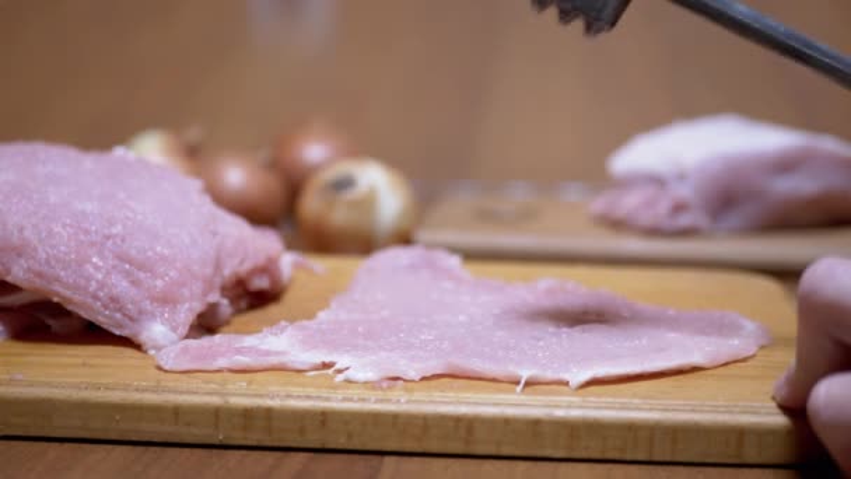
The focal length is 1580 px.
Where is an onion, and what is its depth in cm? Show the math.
Pixel: (354, 207)
Opposite edges: (296, 216), (413, 199)
Apparent size = √((413 − 296)² + (216 − 199)²) = 118 px
Physical size ≈ 6.2 cm
Distance from the camera = focal length × physical size ÷ apparent size = 1580 × 6.2 ÷ 118 = 83.0 cm
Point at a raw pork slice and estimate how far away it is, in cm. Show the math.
Pixel: (476, 331)
Opposite edges: (161, 352), (766, 335)
Apparent size = √((766 − 161)² + (352 − 335)²) = 605 px
Physical size ≈ 23.6 cm
Distance from the camera = focal length × physical size ÷ apparent size = 1580 × 23.6 ÷ 605 = 61.6 cm
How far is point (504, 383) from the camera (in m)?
0.581
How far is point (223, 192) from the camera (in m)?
0.871
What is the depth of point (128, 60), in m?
1.037
